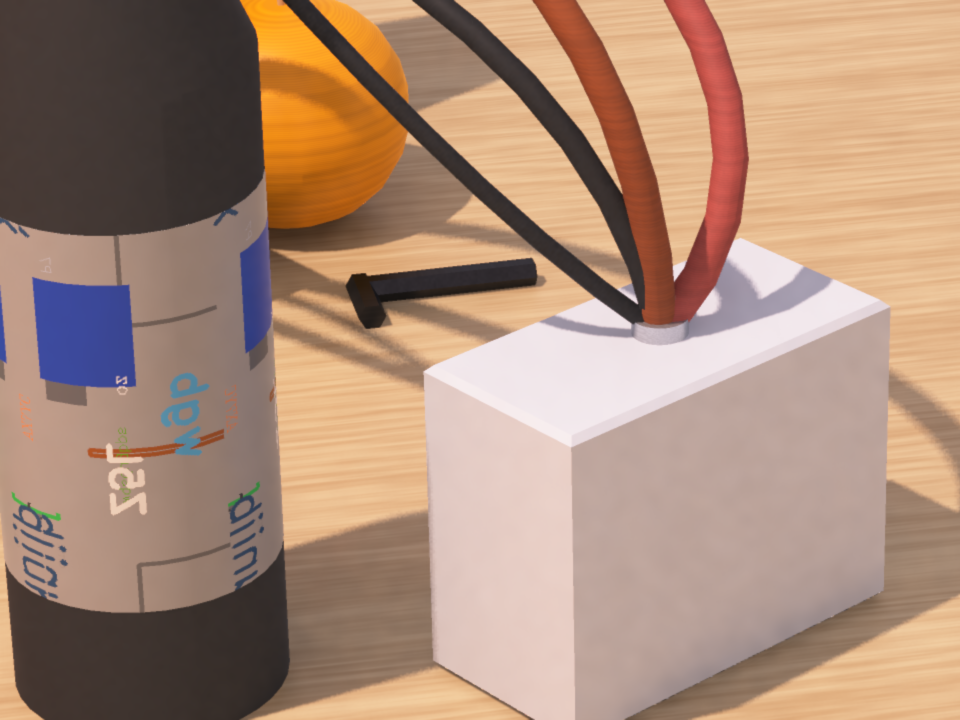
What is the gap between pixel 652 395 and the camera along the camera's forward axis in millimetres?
1090

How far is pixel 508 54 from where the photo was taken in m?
1.09

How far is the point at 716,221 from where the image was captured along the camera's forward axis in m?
1.11

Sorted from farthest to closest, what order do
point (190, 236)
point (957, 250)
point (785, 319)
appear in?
point (957, 250) → point (785, 319) → point (190, 236)

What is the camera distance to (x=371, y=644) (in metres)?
1.16

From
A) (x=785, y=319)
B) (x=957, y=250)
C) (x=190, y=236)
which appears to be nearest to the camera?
(x=190, y=236)

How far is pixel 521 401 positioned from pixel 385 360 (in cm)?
23.2

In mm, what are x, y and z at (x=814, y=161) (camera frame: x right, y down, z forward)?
(116, -69, 1444)

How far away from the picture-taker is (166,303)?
3.487 ft

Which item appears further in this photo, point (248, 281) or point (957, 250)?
point (957, 250)

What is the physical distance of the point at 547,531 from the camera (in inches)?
42.88

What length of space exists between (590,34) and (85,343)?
6.03 inches

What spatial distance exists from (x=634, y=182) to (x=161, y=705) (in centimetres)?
18.9

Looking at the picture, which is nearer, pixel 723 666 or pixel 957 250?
pixel 723 666

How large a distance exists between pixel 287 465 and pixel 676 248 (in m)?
0.19

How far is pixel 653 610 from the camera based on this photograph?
1113 mm

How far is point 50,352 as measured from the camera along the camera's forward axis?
107.1 centimetres

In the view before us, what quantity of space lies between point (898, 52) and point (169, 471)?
1.709ft

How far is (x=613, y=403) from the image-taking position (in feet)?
3.56

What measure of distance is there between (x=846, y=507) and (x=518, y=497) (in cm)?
10.9

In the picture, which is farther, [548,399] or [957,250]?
[957,250]

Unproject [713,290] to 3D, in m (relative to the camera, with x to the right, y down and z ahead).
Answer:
(0.064, -0.019, 1.144)

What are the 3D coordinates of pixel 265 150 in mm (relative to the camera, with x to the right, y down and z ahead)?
(-70, -68, 1360)
